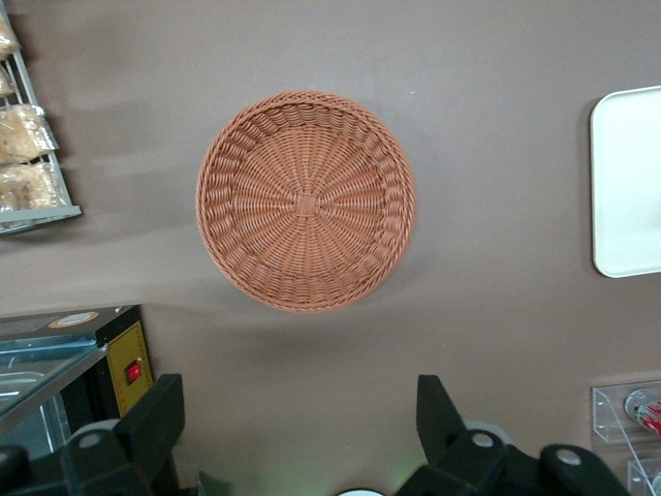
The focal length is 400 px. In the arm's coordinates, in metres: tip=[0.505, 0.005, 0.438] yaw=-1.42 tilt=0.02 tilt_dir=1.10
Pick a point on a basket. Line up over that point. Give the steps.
Basket: pixel (306, 202)
Going straight down, the gripper lands at: (329, 244)
Error right in the picture ≈ -0.033 m
Error up in the picture ≈ 0.063 m
Picture right, in the arm's axes = (cos(yaw), sin(yaw)) = (cos(-1.42), sin(-1.42)) = (0.150, -0.989)
Picture up, in the arm's axes = (-sin(yaw), cos(yaw)) = (0.989, 0.150)
Move = error right * picture right + error up * picture up = -0.033 * (0.150, -0.989) + 0.063 * (0.989, 0.150) = (0.057, 0.042) m
New position = tip + move = (0.505, 0.005) + (0.057, 0.042) = (0.562, 0.047) m
Length of the move = sqrt(0.057^2 + 0.042^2) = 0.071 m
Already lined up (within 0.02 m)? 0.071 >= 0.02, so no
